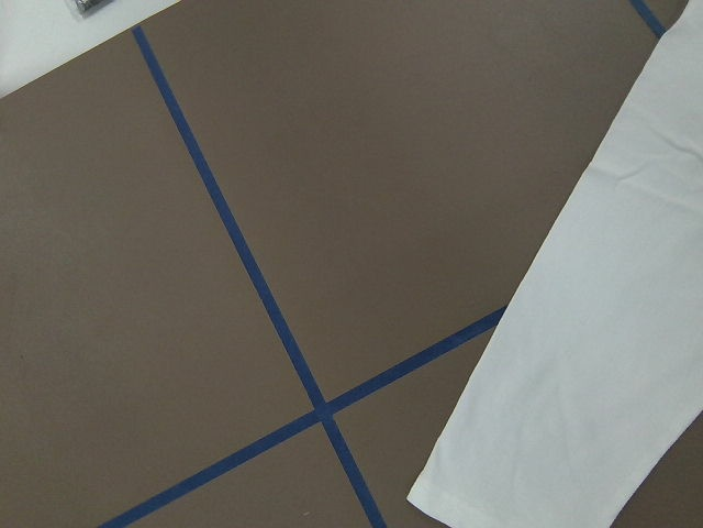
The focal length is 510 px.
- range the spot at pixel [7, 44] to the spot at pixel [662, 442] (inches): 28
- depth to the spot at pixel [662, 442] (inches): 15
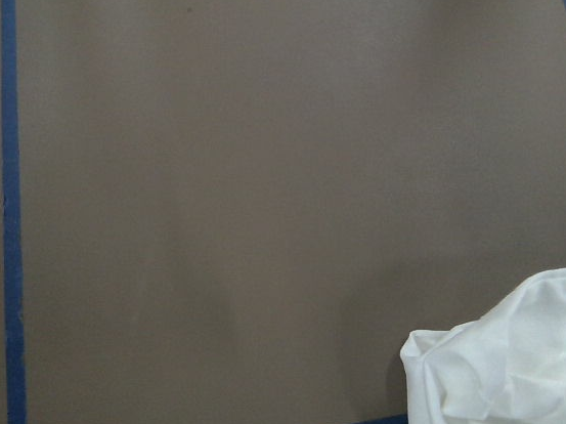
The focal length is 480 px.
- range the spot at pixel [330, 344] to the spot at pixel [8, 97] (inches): 10
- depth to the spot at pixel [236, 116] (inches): 12
